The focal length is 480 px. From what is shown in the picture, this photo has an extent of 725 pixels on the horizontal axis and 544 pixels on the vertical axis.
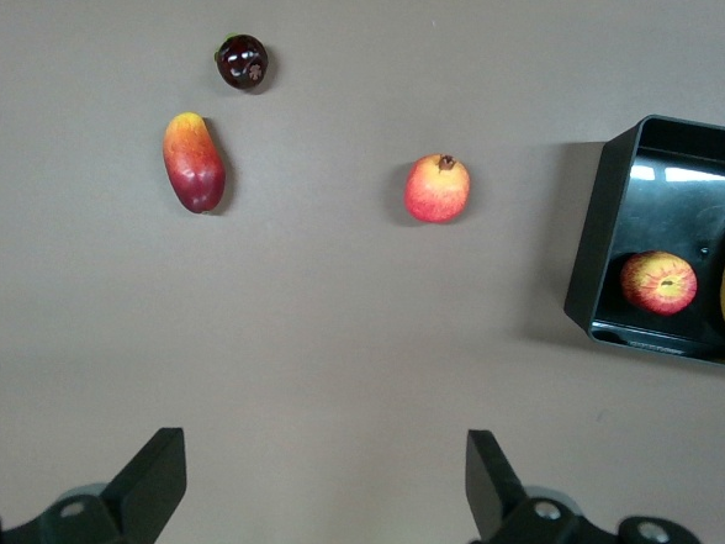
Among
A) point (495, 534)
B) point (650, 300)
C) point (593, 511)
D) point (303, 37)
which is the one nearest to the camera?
point (495, 534)

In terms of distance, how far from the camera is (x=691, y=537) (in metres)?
0.097

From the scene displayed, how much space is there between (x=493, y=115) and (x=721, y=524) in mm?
615

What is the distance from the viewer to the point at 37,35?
0.609 m

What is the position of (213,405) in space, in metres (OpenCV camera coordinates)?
(-0.206, 0.184, 0.655)

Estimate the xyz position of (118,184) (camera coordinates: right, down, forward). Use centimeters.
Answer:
(-32.3, -11.6, 62.6)

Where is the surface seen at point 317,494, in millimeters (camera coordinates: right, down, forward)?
(-63, 309, 661)

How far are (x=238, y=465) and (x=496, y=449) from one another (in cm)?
61.0

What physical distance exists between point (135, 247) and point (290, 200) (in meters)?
0.222

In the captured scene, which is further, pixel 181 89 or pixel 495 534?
pixel 181 89

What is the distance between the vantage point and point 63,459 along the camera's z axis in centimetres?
67.9

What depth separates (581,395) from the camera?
62.4cm

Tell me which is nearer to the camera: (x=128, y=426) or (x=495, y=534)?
(x=495, y=534)

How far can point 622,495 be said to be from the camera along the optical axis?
0.636 meters

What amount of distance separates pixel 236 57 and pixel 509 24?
32.9 cm

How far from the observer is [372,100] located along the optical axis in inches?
23.44

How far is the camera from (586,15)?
0.570 meters

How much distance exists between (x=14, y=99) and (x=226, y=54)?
31.1cm

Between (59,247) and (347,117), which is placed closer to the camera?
(347,117)

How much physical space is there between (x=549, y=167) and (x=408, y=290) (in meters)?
0.232

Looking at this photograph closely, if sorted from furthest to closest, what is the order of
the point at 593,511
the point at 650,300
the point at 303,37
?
the point at 593,511 → the point at 303,37 → the point at 650,300

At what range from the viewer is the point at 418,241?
2.009 feet

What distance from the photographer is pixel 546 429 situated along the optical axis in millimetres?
632
